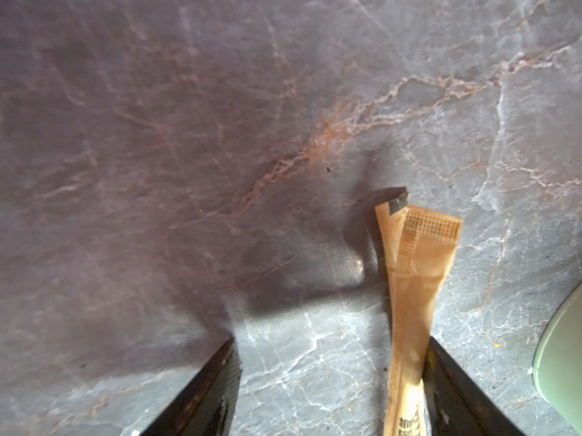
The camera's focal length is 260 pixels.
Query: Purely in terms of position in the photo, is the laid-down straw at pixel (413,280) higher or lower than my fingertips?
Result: higher
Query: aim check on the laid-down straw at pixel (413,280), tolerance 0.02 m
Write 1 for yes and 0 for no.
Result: 0
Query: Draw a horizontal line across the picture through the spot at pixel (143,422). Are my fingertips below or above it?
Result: above
